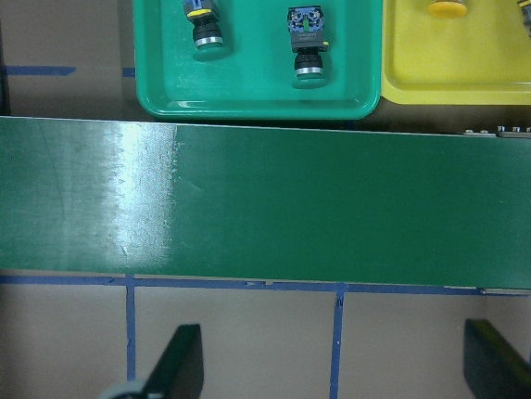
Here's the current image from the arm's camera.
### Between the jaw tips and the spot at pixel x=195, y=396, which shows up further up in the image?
The jaw tips

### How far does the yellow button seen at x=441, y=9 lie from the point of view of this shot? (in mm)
Roughly 441mm

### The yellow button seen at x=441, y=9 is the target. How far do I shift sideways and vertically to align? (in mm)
Right 134mm, then up 203mm

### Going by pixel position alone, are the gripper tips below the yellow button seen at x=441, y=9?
Yes

